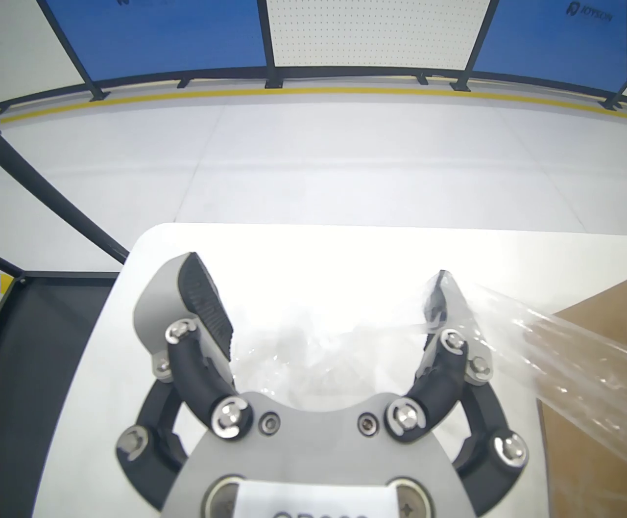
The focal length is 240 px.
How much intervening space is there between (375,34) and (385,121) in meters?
0.638

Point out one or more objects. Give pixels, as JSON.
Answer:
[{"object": "box", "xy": [588, 442]}]

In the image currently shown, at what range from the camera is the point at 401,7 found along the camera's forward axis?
1.362 m

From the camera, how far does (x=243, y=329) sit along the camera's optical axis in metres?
0.205

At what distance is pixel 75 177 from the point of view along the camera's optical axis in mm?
1254

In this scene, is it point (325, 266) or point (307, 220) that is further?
point (307, 220)

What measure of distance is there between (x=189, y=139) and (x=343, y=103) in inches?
41.16

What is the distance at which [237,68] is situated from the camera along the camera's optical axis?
165.6cm

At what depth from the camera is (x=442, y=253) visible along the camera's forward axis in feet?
0.789

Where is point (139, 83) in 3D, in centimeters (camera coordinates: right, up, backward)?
(-145.7, 141.5, -177.0)

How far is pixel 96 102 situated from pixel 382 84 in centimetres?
224.1

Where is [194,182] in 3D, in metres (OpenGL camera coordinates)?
(-0.661, 0.406, -1.220)

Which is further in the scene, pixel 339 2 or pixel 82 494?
pixel 339 2

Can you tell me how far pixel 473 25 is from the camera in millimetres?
1421

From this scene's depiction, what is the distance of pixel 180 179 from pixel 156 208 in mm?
211

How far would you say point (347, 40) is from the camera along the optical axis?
1534 mm

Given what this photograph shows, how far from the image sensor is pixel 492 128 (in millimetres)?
1467

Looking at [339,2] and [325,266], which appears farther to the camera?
[339,2]
